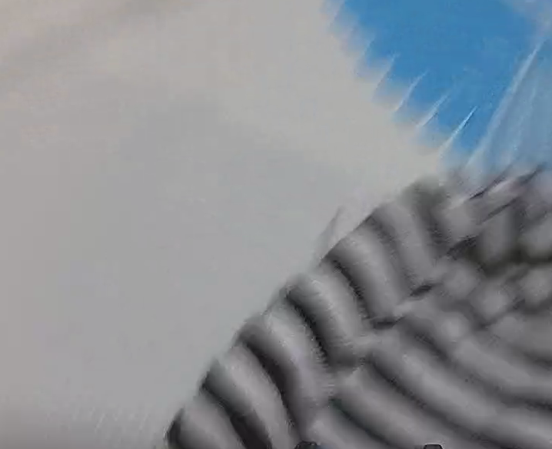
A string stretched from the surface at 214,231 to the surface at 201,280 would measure 19mm.
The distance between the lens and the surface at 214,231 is 199mm.
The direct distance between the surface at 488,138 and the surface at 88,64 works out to 178mm.
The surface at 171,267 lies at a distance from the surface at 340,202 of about 67mm.
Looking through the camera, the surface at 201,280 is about 189mm away.
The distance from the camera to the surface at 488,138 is 246mm.
